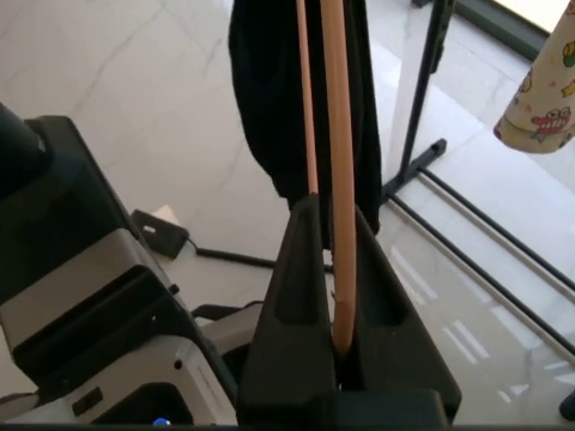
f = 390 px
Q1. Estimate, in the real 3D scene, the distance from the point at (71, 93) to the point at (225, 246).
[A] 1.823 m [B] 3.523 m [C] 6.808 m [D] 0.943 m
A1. D

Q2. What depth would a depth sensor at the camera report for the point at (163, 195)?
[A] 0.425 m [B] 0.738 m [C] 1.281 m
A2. C

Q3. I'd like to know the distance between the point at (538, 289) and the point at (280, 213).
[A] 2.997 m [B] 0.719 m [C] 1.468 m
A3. B

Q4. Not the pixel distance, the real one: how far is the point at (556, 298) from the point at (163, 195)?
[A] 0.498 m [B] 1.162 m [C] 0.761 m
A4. B

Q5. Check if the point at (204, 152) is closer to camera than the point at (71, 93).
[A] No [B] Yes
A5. B

